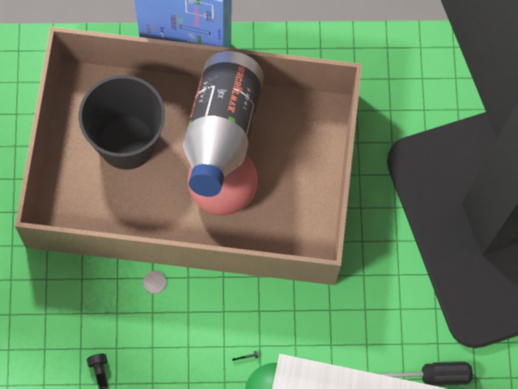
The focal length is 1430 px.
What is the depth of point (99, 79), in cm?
142.7
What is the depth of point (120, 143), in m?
1.40
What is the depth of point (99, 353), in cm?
132.9
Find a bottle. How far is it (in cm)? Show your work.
Location: (222, 119)
Edges: (190, 116), (251, 131)
Size in the image = sqrt((251 - 190)**2 + (131 - 116)**2) = 63 px
Actual size ~ 5.7 cm
Depth = focal length * actual size / size in the image = 1430 * 5.7 / 63 = 129.4 cm
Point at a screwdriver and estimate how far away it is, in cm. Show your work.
Location: (440, 374)
Edges: (383, 373), (472, 373)
Size in the image = 472 - 383 = 89 px
Actual size ~ 8.3 cm
Depth = focal length * actual size / size in the image = 1430 * 8.3 / 89 = 133.4 cm
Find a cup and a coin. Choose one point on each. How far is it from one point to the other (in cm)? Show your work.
Cup: pixel (122, 120), depth ~ 141.0 cm
Coin: pixel (154, 282), depth ~ 136.7 cm
Gap in the image plane ~ 16.1 cm
Depth gap = 141.0 - 136.7 = 4.3 cm
Total distance = sqrt(gap in the image plane**2 + depth gap**2) = sqrt(16.1**2 + 4.3**2) = 16.7 cm
